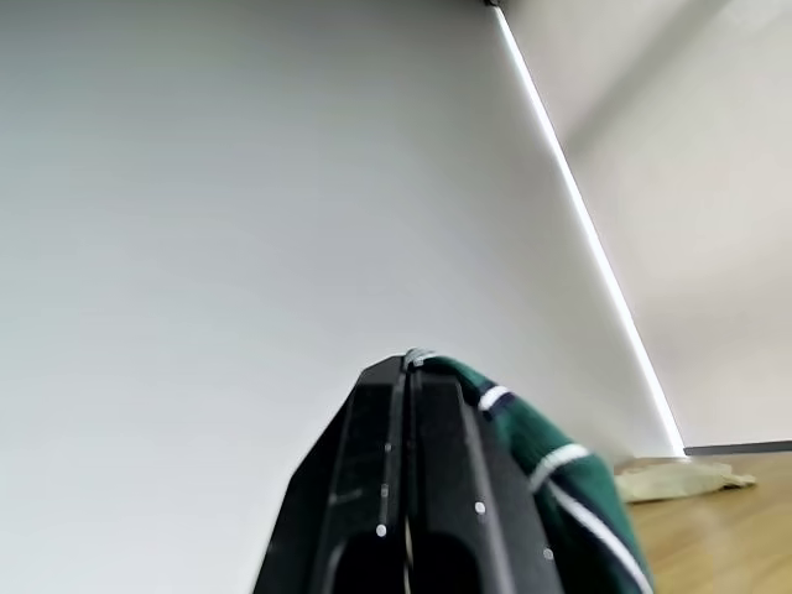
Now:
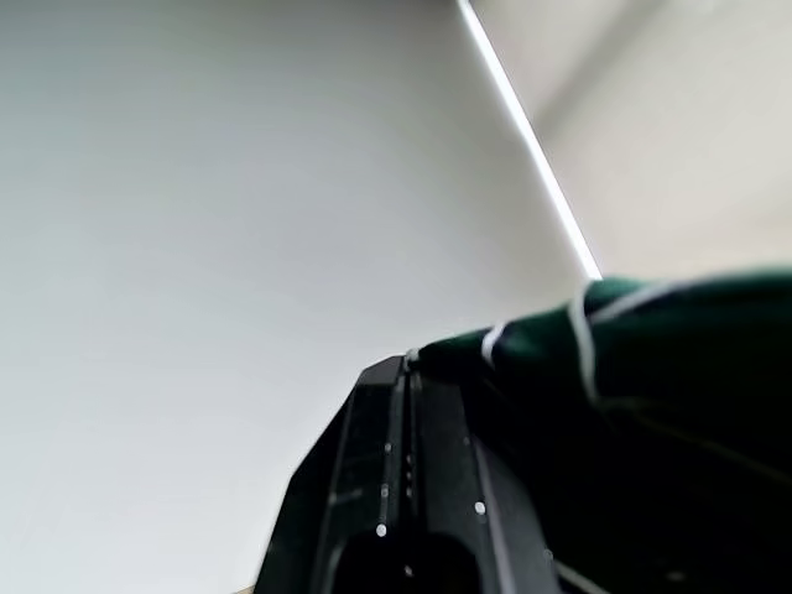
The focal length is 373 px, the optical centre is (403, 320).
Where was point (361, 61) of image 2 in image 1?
[392, 76]
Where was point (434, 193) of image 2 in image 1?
[455, 208]
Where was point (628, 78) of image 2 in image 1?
[662, 101]
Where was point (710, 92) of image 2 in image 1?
[749, 119]
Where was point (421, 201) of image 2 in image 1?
[441, 215]
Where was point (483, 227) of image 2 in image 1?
[502, 244]
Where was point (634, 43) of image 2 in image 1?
[670, 67]
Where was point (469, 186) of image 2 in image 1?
[491, 202]
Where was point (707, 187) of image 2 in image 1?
[741, 216]
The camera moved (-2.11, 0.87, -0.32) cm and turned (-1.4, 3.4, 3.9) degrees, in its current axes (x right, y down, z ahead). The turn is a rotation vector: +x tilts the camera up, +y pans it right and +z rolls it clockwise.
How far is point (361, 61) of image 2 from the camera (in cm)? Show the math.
Same point in image 1: (392, 76)
Lens distortion: small
With the camera's turn undone = (392, 76) rotated by (1.4, -3.4, -3.9) degrees = (352, 64)
Parallax in x = 352 − 361 = -9 px, too small to triangulate
Depth by eye ≈ 86.6 cm
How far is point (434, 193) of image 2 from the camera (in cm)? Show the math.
Same point in image 1: (455, 208)
Lens distortion: small
With the camera's turn undone = (455, 208) rotated by (1.4, -3.4, -3.9) degrees = (425, 196)
Parallax in x = 425 − 434 = -9 px, too small to triangulate
Depth by eye ≈ 84.6 cm
